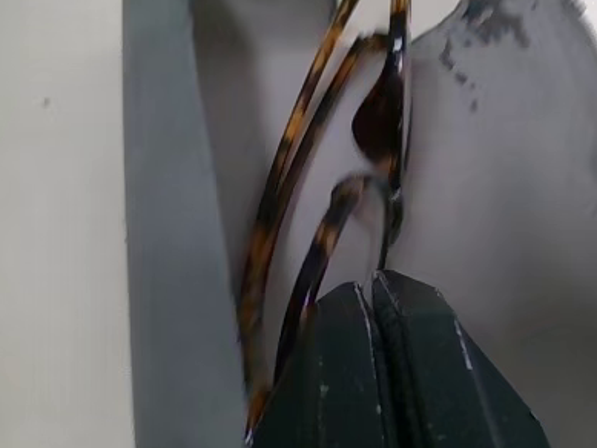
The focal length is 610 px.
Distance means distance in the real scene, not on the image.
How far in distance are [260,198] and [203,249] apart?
0.039 meters

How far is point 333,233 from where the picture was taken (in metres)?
0.117

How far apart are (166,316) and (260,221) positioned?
0.115 feet

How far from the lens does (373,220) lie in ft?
0.401

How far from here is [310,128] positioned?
0.438 ft

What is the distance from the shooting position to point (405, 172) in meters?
0.133

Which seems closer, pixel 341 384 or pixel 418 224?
pixel 341 384

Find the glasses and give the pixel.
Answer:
[330,148]

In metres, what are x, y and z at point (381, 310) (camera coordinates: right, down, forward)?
(0.011, 0.012, 0.080)

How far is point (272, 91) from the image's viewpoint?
0.146 metres

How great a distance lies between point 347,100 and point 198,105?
3.7 centimetres

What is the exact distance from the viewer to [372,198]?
124 mm

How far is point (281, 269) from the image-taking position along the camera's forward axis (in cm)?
12.3

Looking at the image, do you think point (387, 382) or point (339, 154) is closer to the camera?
point (387, 382)

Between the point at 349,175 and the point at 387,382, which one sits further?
the point at 349,175

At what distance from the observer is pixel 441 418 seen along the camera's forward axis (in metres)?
0.059

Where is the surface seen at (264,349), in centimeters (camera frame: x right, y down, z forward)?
(-0.6, 2.3, 11.1)
